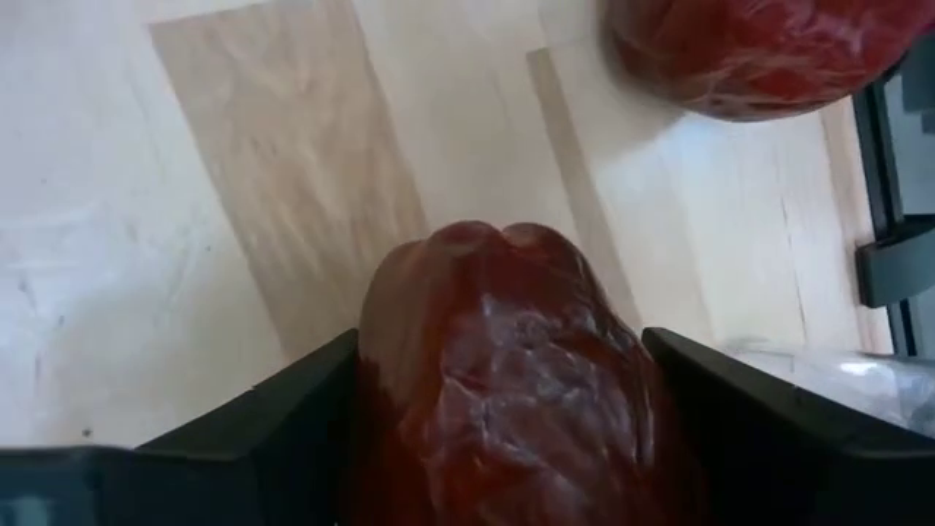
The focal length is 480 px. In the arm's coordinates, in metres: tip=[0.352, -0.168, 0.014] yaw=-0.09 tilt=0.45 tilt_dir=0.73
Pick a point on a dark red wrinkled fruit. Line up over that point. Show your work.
Dark red wrinkled fruit: pixel (503, 395)
Where the gripper would land: (514, 350)
Error right in the image ≈ -0.016 m
Error up in the image ≈ 0.001 m
Image right, in the arm's axes = (cos(yaw), sin(yaw)) = (cos(-0.09), sin(-0.09)) = (0.996, -0.090)
Image up, in the arm's axes = (-sin(yaw), cos(yaw)) = (0.090, 0.996)
Move = error right · image right + error up · image up = -0.016 · (0.996, -0.090) + 0.001 · (0.090, 0.996) = (-0.016, 0.002) m
Target = tip + move = (0.352, -0.168) + (-0.016, 0.002) = (0.336, -0.166) m
Distance to move = √((-0.016)² + 0.002²) = 0.016 m
Lined up already (within 0.02 m)? 0.016 < 0.02, so yes
